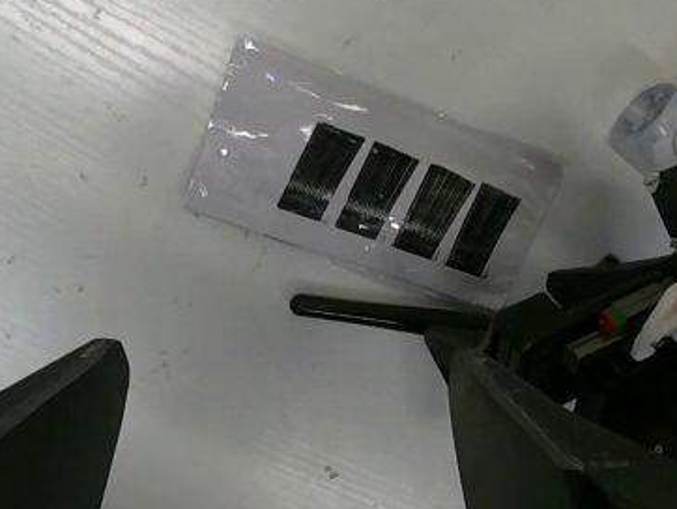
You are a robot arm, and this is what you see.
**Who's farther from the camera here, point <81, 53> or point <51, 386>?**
point <81, 53>

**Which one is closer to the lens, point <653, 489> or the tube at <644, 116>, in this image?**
point <653, 489>

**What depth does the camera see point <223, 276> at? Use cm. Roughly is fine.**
around 34cm

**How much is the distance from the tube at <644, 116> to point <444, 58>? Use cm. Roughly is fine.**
around 10cm

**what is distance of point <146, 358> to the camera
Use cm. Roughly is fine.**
around 34cm

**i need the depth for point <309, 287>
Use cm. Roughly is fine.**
around 35cm

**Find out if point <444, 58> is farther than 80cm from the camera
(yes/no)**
no

